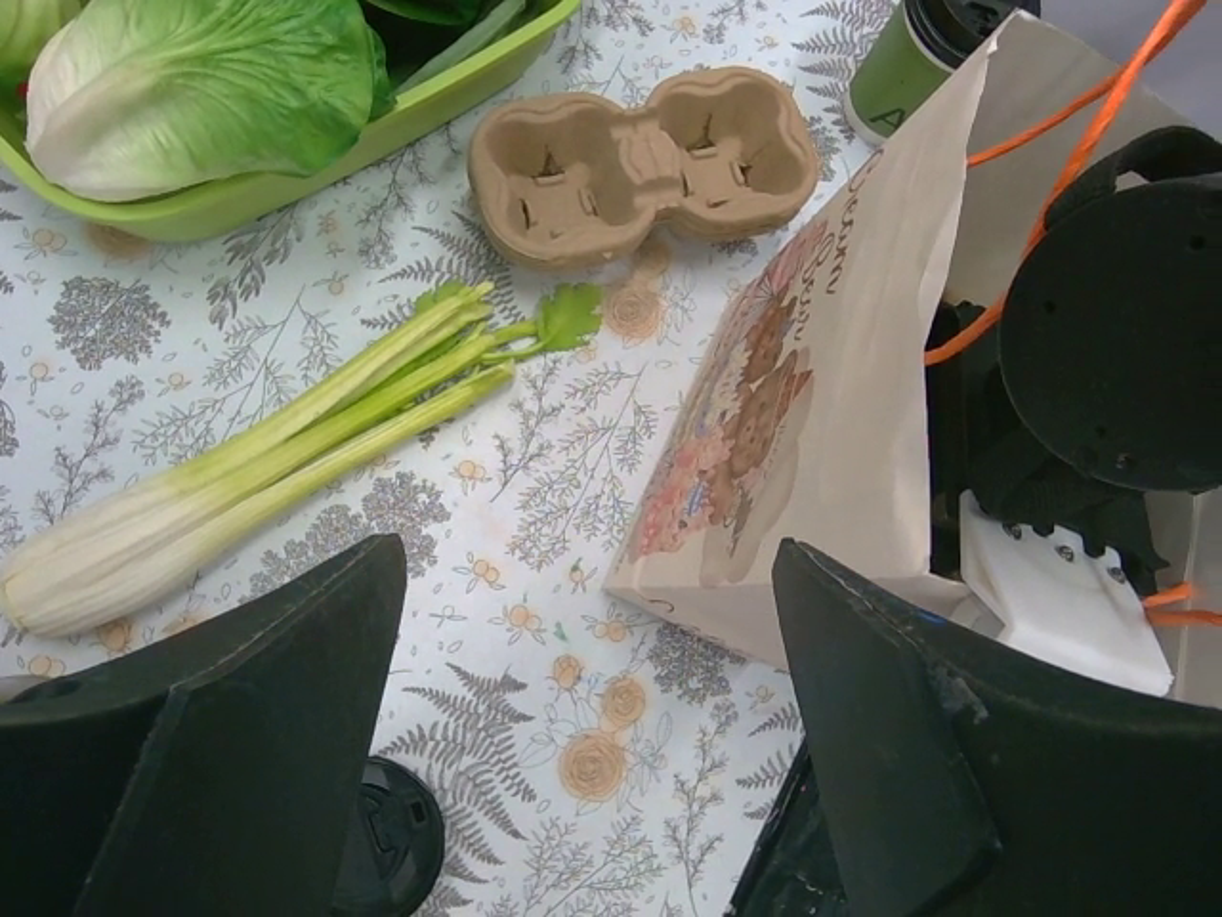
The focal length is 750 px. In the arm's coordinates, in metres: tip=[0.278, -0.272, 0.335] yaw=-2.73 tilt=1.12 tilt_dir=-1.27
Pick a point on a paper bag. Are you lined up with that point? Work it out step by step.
Paper bag: at (833, 409)
Going straight down, the gripper lands at: (481, 613)
Error right in the picture ≈ 0.083 m
Error up in the picture ≈ 0.051 m
Picture right, in the arm's axes = (cos(yaw), sin(yaw)) = (cos(-2.73), sin(-2.73)) = (-0.916, -0.400)
Picture up, in the arm's axes = (-sin(yaw), cos(yaw)) = (0.400, -0.916)
Move = error right × picture right + error up × picture up = 0.083 × (-0.916, -0.400) + 0.051 × (0.400, -0.916) = (-0.056, -0.080) m
Target = tip + move = (0.278, -0.272) + (-0.056, -0.080) = (0.222, -0.352) m
Length of the move = √((-0.056)² + (-0.080)²) = 0.098 m
Lined up (within 0.02 m)? 0.098 ≥ 0.02, so no
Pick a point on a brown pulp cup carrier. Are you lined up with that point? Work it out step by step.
Brown pulp cup carrier: at (575, 172)
Going straight down, the gripper lands at: (481, 613)
Error right in the picture ≈ 0.048 m
Error up in the picture ≈ 0.280 m
Picture right, in the arm's axes = (cos(yaw), sin(yaw)) = (cos(-2.73), sin(-2.73)) = (-0.916, -0.400)
Picture up, in the arm's axes = (-sin(yaw), cos(yaw)) = (0.400, -0.916)
Move = error right × picture right + error up × picture up = 0.048 × (-0.916, -0.400) + 0.280 × (0.400, -0.916) = (0.068, -0.276) m
Target = tip + move = (0.278, -0.272) + (0.068, -0.276) = (0.346, -0.548) m
Length of the move = √(0.068² + (-0.276)²) = 0.284 m
Lined up (within 0.02 m)? 0.284 ≥ 0.02, so no
